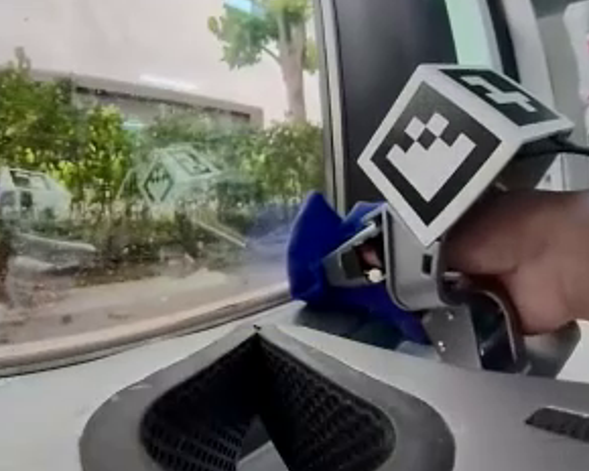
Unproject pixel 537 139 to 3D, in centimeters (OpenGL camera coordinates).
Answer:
(9.6, 3.3, -10.2)

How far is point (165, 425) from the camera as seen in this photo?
0.224ft

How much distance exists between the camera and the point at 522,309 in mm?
132

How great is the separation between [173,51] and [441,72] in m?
0.220

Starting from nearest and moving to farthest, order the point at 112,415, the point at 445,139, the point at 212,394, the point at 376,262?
1. the point at 112,415
2. the point at 212,394
3. the point at 445,139
4. the point at 376,262

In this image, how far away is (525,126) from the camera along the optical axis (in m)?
0.104

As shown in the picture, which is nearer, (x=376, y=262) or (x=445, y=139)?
(x=445, y=139)

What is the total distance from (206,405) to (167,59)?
0.258 meters

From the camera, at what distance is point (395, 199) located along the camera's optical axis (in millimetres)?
148

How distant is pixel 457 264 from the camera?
0.470ft

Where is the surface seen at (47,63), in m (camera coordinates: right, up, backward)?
(-0.180, 0.120, -0.158)

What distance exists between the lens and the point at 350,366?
8.7cm

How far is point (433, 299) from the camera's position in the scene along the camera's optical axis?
0.474 feet

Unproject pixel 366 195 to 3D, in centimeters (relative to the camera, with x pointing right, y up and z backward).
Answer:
(7.8, 4.1, -32.8)

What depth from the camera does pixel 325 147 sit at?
1.145 feet

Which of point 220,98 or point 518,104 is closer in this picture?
point 518,104

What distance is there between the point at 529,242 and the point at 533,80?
2707 mm

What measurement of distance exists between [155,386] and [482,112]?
146 mm

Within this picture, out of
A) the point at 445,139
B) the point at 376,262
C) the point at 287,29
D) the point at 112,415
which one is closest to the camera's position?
the point at 112,415

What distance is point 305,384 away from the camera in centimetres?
8.8

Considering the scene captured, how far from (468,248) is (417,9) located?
0.262m

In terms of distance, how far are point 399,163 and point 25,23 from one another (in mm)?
273

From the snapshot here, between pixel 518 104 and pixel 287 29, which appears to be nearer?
pixel 518 104
